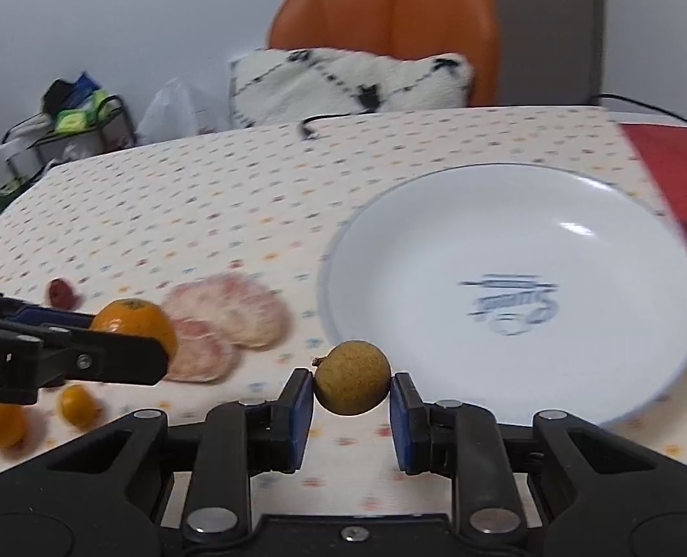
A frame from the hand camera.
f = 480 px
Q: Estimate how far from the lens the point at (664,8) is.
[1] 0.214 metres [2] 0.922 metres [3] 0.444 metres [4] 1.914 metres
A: [2] 0.922 metres
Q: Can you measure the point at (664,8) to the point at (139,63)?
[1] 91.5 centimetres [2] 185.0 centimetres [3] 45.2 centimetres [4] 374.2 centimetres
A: [2] 185.0 centimetres
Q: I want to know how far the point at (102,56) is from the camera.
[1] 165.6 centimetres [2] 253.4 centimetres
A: [1] 165.6 centimetres
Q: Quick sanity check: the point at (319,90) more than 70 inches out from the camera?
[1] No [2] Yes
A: [1] No
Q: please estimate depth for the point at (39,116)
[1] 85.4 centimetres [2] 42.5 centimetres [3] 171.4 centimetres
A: [3] 171.4 centimetres
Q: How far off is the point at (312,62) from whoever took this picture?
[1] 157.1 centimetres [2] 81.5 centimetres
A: [2] 81.5 centimetres
